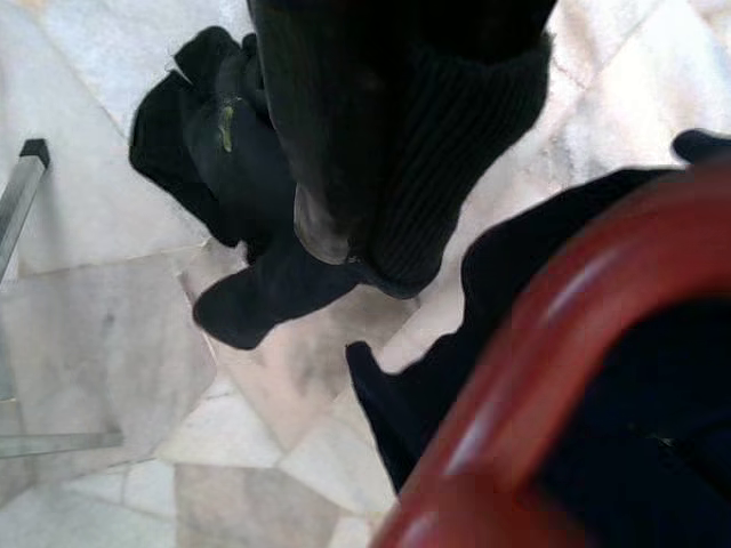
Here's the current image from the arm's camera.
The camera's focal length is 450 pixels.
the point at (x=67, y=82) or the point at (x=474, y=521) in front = point at (x=474, y=521)
